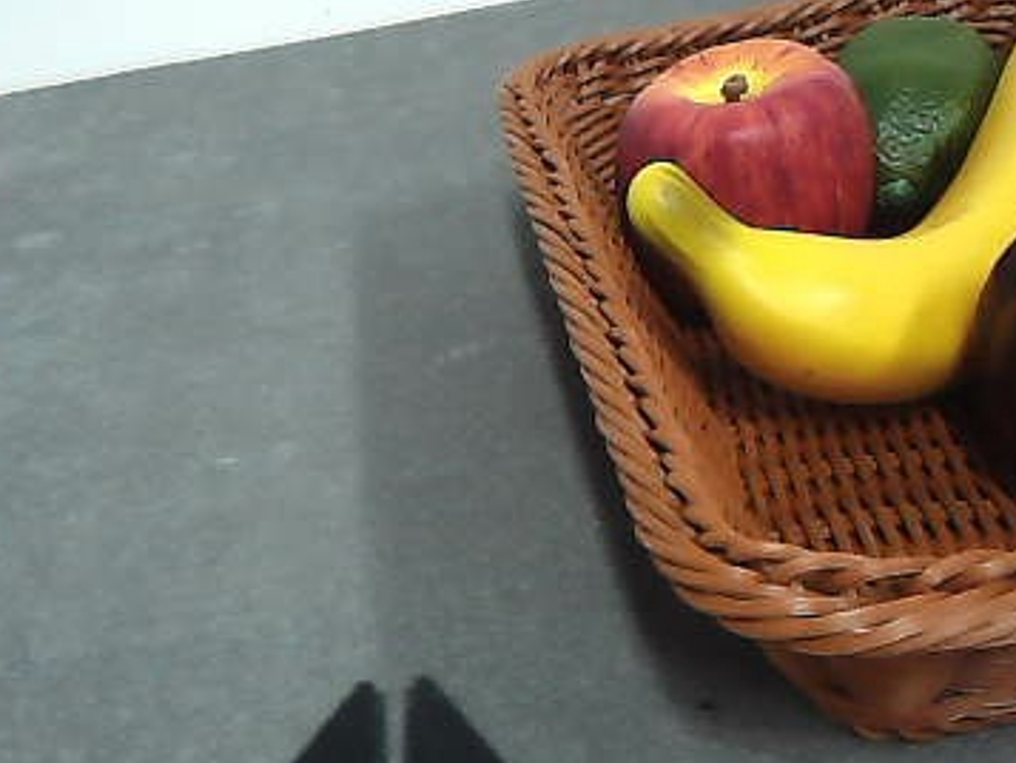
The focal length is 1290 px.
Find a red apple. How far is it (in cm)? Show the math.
Location: (764, 120)
Edges: (626, 116), (872, 143)
Span in the image = √((872 - 626)² + (143 - 116)²) = 247 px
Physical span ≈ 6.4 cm
Depth = focal length · physical span / span in the image = 1290 · 6.4 / 247 = 33.4 cm
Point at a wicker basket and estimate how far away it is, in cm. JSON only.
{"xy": [877, 627], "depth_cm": 20.2}
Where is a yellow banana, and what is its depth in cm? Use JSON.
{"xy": [846, 320], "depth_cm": 29.5}
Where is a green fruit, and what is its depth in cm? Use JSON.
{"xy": [923, 72], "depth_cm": 37.1}
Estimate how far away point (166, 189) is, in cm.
55.9
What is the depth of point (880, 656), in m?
0.203
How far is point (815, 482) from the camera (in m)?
0.306
